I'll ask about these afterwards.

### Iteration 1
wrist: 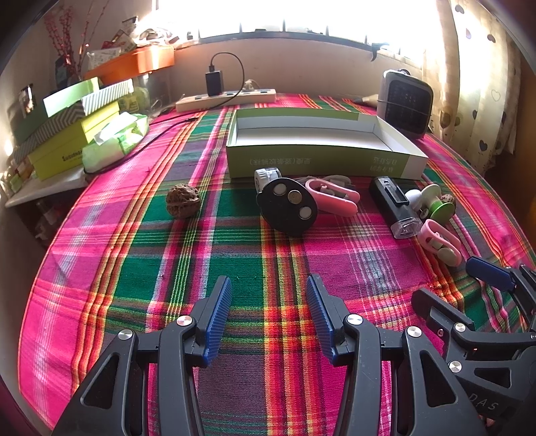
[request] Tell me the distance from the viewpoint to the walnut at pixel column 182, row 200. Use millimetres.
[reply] 155 millimeters
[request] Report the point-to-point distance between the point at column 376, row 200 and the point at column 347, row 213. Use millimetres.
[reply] 45 millimeters
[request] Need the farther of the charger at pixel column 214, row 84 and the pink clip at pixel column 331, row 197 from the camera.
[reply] The charger

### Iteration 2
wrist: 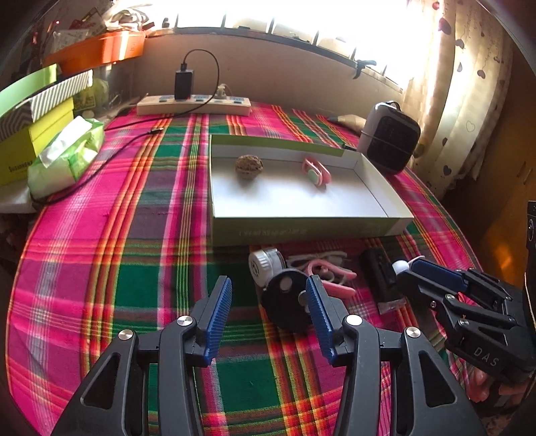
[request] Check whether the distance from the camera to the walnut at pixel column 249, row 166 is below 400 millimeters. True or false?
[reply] True

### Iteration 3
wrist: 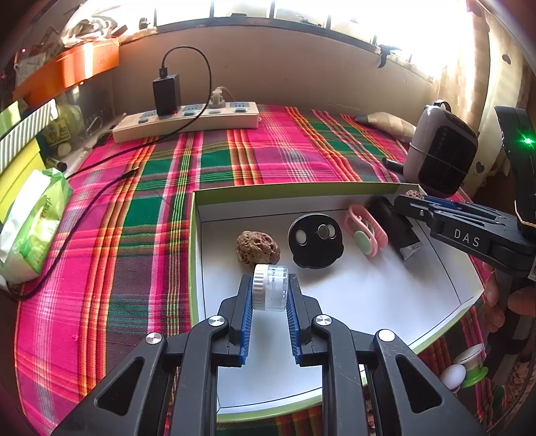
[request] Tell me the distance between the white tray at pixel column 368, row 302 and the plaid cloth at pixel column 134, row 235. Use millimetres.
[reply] 203 millimeters
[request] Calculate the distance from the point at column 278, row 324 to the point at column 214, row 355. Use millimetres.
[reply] 68 millimeters
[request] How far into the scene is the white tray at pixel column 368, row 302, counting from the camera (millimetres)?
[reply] 138 millimeters

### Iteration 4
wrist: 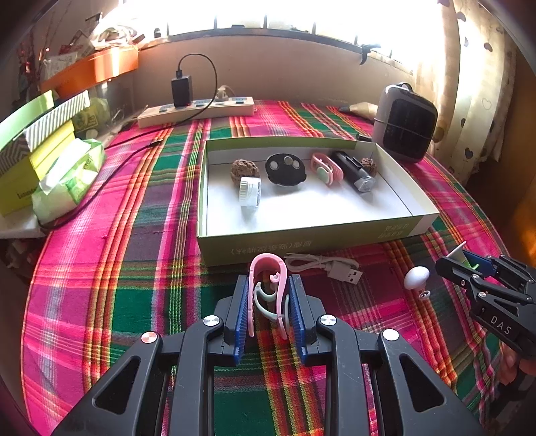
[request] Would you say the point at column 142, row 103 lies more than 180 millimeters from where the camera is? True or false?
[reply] True
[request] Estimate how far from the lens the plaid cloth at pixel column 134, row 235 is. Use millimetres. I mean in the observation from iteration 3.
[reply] 156 millimeters
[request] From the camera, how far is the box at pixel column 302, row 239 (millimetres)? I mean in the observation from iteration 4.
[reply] 148 millimeters
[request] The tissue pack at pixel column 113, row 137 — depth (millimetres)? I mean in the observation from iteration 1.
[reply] 235 millimeters
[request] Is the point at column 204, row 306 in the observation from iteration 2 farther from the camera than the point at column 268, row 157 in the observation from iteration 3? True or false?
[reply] False
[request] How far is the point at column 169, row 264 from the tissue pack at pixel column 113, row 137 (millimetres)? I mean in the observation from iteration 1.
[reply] 258 millimeters
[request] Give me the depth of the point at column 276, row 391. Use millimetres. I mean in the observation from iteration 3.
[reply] 95 millimeters
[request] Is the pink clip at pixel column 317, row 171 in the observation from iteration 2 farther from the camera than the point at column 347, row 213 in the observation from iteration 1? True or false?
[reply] True
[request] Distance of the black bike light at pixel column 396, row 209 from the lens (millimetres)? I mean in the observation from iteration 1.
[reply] 151 millimeters
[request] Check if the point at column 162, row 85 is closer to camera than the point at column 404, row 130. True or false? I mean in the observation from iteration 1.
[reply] False
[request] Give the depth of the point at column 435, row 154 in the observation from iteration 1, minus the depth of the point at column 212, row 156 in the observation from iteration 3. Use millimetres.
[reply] 48 millimeters
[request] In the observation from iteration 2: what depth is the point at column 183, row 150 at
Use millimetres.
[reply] 262 millimeters
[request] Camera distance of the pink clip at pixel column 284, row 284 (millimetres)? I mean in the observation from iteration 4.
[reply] 113 millimeters
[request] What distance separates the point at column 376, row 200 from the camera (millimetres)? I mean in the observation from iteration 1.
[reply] 179 millimeters
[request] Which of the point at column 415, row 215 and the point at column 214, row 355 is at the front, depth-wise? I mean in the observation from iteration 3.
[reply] The point at column 214, row 355
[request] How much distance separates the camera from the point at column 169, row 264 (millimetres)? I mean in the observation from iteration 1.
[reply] 139 millimeters
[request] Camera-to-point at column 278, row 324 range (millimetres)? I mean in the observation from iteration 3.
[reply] 124 millimeters
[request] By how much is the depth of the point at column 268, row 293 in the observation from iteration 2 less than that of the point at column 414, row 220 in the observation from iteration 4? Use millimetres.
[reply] 30 millimeters
